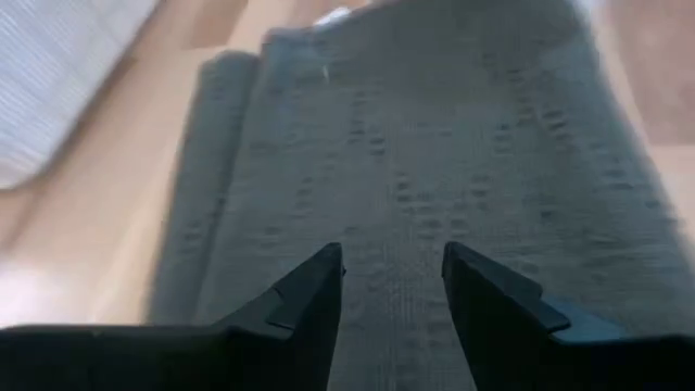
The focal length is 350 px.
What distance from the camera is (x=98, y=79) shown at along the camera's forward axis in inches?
8.55

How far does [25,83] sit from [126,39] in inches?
3.18

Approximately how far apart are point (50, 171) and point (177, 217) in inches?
4.23

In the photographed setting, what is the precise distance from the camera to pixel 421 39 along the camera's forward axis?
171 millimetres

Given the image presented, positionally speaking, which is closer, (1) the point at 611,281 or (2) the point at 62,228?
(1) the point at 611,281

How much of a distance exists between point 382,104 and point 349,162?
0.033 meters

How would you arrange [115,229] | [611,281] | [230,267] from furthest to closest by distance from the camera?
[115,229] → [230,267] → [611,281]

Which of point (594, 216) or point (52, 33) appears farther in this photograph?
point (52, 33)

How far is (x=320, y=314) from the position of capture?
76mm

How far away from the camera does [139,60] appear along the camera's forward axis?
0.803 ft

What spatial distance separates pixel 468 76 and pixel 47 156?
0.236 m

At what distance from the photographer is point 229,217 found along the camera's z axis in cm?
15.2

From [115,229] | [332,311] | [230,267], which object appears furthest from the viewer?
[115,229]

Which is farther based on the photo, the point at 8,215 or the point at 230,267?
the point at 8,215

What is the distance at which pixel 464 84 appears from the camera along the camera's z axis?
0.156 m

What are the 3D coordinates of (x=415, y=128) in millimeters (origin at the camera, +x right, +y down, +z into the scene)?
(28, -30, 150)

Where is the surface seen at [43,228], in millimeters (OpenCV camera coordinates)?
(-162, 16, 184)

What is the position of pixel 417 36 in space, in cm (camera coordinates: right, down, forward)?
(3.3, -8.0, 17.2)

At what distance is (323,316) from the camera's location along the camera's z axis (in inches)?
3.08

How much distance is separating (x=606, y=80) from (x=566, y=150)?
0.044m

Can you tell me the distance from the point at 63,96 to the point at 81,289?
113 millimetres

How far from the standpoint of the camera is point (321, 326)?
0.254 feet

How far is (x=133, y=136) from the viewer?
0.206 m
